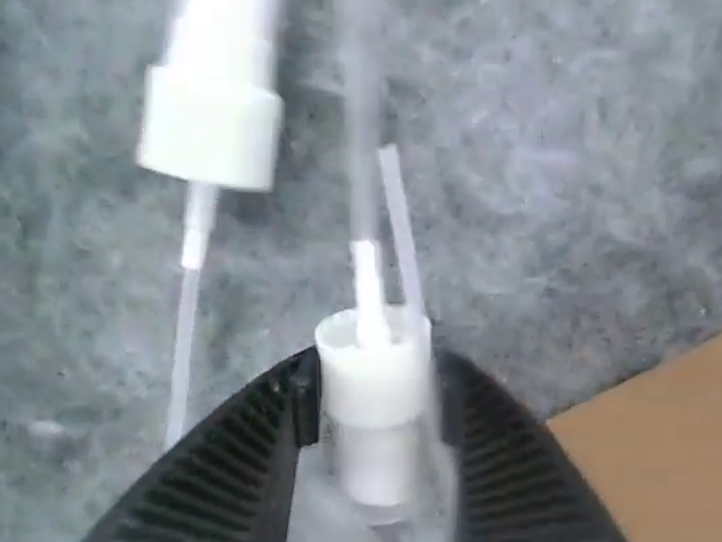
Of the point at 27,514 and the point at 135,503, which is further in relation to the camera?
the point at 27,514

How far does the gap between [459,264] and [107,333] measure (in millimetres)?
73

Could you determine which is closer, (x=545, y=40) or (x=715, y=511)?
(x=715, y=511)

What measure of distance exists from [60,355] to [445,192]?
85 millimetres

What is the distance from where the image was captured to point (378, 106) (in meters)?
0.116

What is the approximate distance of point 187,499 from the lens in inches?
3.57

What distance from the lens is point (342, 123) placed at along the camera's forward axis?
0.116 metres

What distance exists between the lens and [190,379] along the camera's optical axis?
128mm

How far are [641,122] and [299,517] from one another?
110 mm

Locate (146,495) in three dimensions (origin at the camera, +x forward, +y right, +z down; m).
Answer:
(0.090, -0.032, 0.033)

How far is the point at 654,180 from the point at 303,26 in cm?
7.5

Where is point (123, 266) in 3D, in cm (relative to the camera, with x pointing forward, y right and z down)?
(12.3, -4.7, -0.1)

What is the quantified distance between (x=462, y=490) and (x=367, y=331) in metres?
0.034

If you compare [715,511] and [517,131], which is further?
[517,131]

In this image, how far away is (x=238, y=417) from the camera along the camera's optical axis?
0.350 feet

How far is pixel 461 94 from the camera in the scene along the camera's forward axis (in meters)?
0.115

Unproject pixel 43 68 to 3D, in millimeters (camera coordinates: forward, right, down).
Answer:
(115, -58, -37)

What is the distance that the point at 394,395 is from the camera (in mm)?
114

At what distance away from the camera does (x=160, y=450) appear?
5.19 inches

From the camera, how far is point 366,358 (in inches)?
4.42
